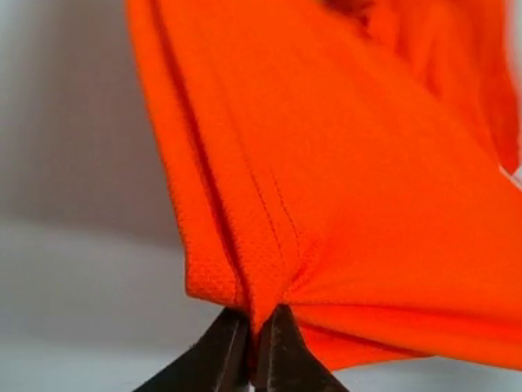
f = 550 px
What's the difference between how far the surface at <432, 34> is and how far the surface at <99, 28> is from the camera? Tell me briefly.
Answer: 10.3 cm behind.
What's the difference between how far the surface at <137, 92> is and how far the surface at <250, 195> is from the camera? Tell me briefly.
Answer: 22.7 cm behind.
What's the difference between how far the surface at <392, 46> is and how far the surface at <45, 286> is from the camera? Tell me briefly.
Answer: 7.4 cm behind.
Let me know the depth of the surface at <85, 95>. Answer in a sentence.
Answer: I'd estimate 36.7 cm.
